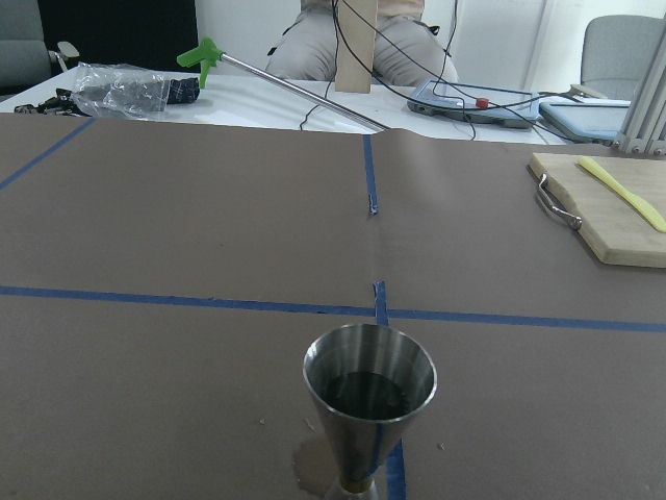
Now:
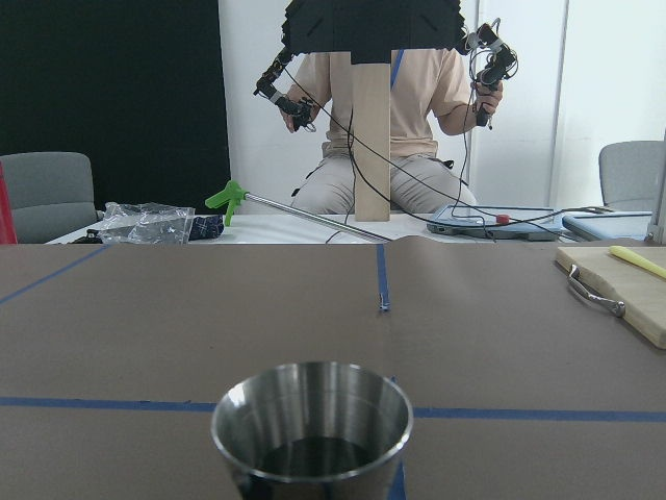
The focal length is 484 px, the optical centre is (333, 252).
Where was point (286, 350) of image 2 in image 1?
[290, 251]
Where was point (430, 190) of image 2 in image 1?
[413, 63]
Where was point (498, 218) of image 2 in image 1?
[478, 101]
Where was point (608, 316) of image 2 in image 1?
[565, 227]
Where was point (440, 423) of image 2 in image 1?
[421, 324]
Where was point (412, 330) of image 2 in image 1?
[398, 235]
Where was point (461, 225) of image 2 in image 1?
[441, 106]
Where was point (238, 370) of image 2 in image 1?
[250, 270]
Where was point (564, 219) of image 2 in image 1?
[541, 106]
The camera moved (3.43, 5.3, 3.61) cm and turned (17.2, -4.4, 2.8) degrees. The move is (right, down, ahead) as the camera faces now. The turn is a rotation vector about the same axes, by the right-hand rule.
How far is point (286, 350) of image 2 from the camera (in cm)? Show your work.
Same point in image 1: (290, 251)
Lens distortion: small
With the camera's turn undone = (290, 251) rotated by (-17.2, 4.4, -2.8) degrees = (330, 402)
Shift in y = 402 - 350 = 52 px
Pixels from centre = 402 - 252 = 150 px
Depth = (focal length * move down - pixels from centre * move ahead) / shift = (484 * 5.3 - 150 * 3.61) / 52 = (2565.2 - 541.5) / 52 = 2023.7 / 52 = 38.9 cm
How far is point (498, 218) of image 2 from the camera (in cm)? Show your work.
Same point in image 1: (478, 101)
Lens distortion: small
With the camera's turn undone = (478, 101) rotated by (-17.2, 4.4, -2.8) degrees = (508, 242)
Shift in y = 242 - 218 = 24 px
Pixels from centre = 242 - 252 = -10 px
Depth = (focal length * move down - pixels from centre * move ahead) / shift = (484 * 5.3 - (-10) * 3.61) / 24 = (2565.2 - (-36.1)) / 24 = 2601.3 / 24 = 108.4 cm
